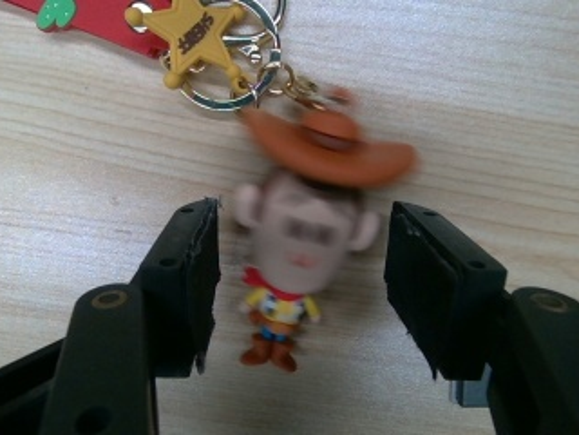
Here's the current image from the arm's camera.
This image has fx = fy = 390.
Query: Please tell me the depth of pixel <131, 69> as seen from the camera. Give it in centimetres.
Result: 11
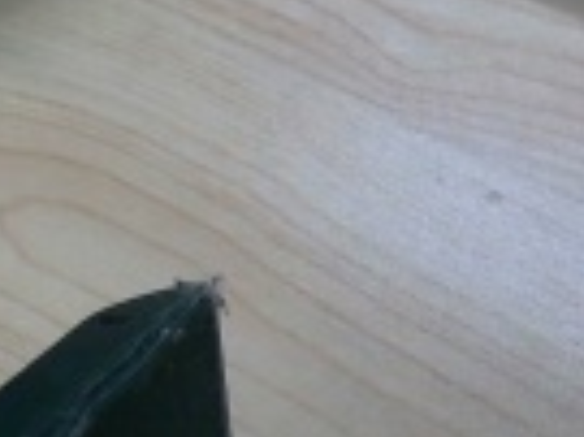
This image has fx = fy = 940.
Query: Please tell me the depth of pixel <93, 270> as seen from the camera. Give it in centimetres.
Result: 16
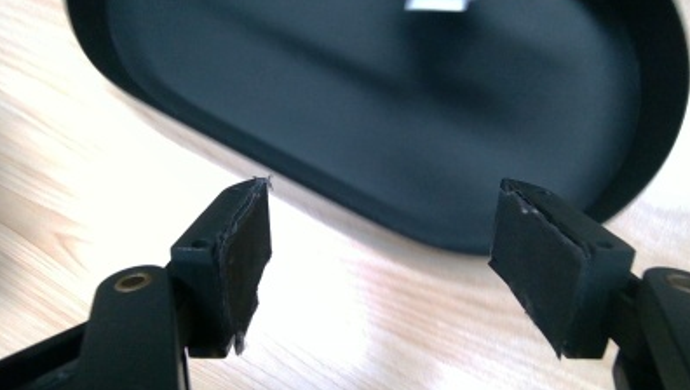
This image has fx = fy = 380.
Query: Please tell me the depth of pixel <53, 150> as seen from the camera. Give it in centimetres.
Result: 22
